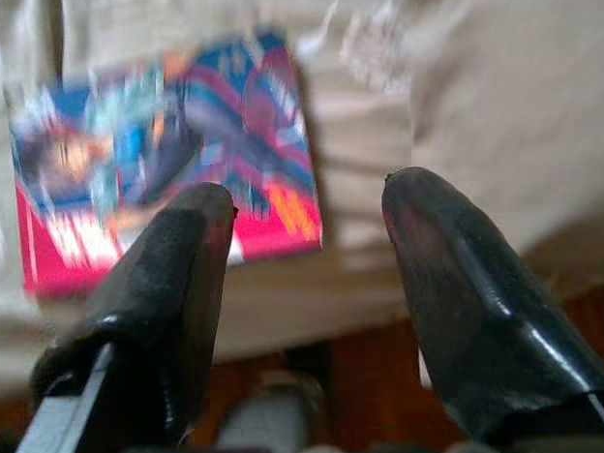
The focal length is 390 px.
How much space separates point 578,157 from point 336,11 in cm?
19.9

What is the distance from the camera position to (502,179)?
17.5cm

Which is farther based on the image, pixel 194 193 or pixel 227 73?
pixel 227 73

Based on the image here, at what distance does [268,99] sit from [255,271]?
0.408 feet

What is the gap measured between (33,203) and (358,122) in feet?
0.82

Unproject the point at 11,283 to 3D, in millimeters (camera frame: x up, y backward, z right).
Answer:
(-43, -288, -219)

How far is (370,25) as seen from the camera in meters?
0.27

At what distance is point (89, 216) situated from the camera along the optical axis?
11.14 inches

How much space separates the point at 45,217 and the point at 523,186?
12.32 inches

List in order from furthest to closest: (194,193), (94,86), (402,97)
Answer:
(94,86), (402,97), (194,193)

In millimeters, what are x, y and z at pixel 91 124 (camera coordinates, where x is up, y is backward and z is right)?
(79, -295, -163)

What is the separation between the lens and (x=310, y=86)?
0.908ft

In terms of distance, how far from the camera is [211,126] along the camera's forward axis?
280 mm

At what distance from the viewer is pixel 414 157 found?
9.32 inches

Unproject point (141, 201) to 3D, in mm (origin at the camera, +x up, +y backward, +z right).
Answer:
(18, -279, -117)

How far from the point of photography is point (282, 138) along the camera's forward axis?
273 millimetres

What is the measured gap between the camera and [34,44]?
1.019 feet

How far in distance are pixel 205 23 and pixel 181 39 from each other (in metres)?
0.02

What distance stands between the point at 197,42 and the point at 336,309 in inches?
9.02

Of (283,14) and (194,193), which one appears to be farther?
(283,14)

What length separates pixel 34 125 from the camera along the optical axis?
0.984 feet

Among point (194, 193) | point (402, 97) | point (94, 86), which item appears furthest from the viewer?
point (94, 86)

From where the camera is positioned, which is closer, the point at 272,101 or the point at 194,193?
the point at 194,193
